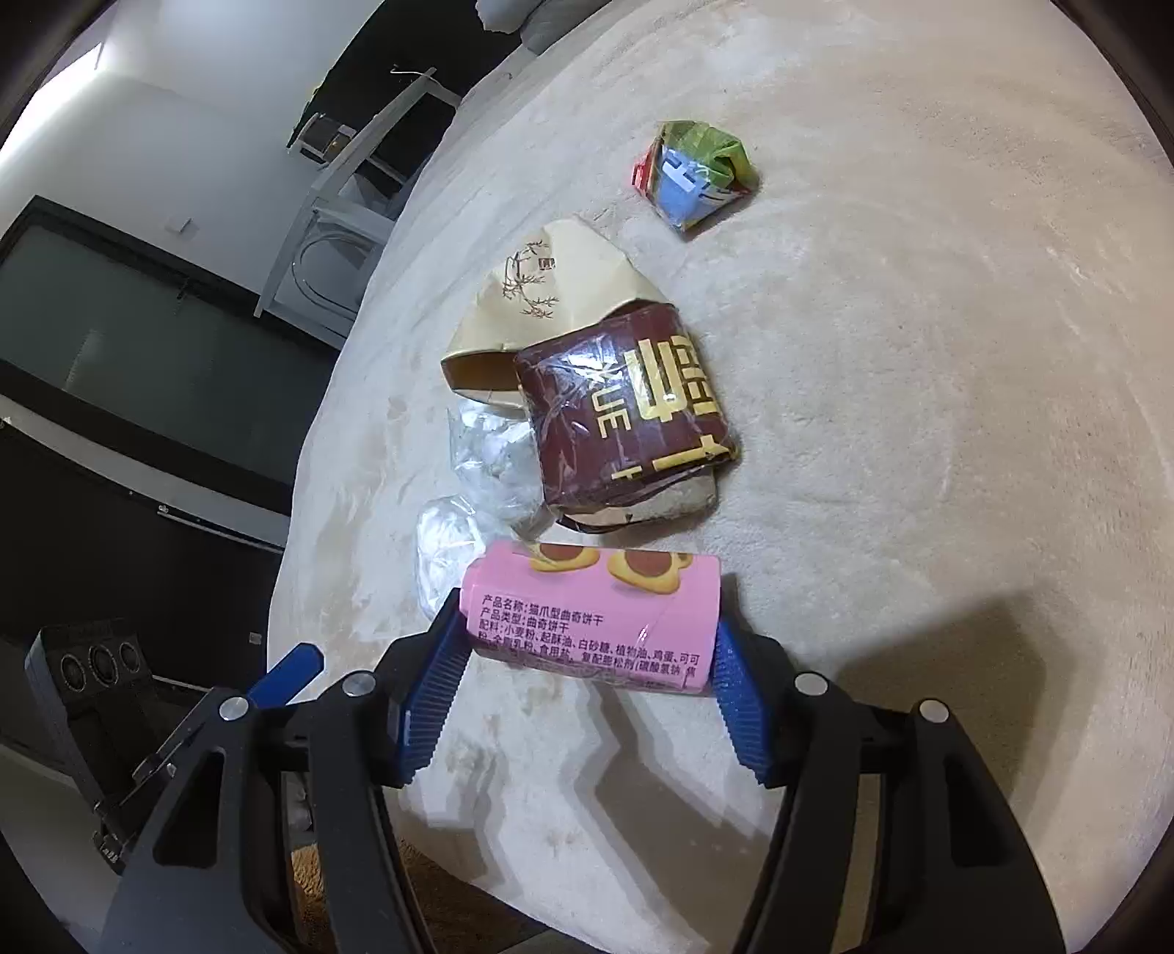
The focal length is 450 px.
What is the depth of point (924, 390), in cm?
9.1
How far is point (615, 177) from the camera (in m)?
0.211
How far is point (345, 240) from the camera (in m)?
1.414
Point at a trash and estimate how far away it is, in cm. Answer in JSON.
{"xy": [695, 166], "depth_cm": 14.0}
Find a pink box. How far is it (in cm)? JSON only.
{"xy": [625, 617], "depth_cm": 9.8}
